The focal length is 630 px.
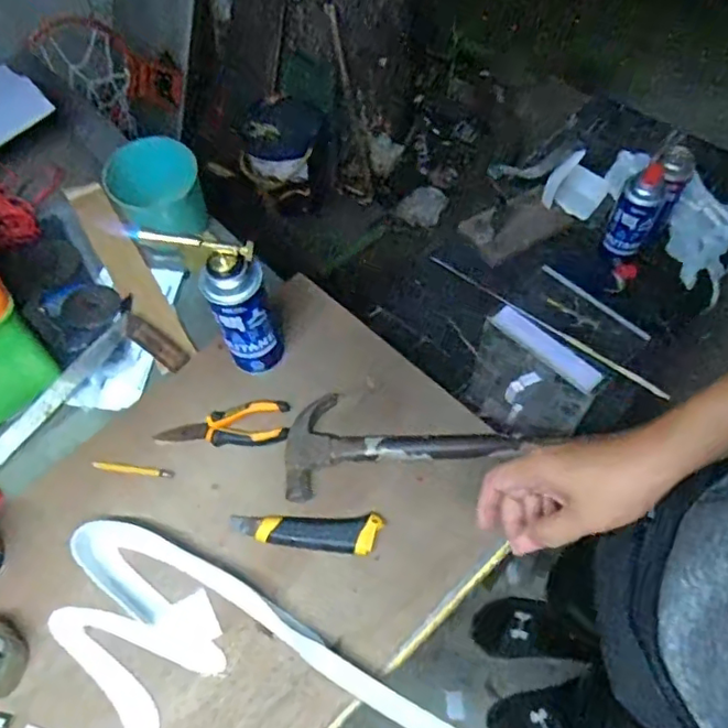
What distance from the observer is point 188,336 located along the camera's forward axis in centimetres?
83.2

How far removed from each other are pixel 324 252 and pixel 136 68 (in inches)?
27.72

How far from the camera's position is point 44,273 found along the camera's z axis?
0.87 meters

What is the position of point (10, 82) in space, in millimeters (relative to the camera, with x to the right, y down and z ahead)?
(-598, -477, 1055)

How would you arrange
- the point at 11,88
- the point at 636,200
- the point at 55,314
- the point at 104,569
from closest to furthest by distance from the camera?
the point at 104,569, the point at 55,314, the point at 636,200, the point at 11,88

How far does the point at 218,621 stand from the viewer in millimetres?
643

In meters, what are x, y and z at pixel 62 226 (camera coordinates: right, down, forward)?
(-0.446, -0.203, 0.924)

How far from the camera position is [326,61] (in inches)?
61.45

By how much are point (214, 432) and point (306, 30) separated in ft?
4.05

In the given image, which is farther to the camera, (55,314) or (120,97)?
(120,97)

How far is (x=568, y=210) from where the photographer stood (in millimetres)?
1133

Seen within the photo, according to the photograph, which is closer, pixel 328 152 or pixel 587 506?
pixel 587 506

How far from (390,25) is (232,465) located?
57.96 inches

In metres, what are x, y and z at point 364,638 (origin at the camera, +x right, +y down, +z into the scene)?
(0.000, 0.279, 0.644)

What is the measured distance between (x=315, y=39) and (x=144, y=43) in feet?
1.51

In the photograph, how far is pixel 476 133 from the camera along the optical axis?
191.9 centimetres

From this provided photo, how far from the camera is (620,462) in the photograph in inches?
17.57

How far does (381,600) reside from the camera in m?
0.66

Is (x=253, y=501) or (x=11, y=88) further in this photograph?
(x=11, y=88)

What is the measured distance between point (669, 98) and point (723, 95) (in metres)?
0.10

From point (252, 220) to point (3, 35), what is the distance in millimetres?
785

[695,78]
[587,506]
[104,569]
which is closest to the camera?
[587,506]

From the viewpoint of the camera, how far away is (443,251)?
114.0 centimetres
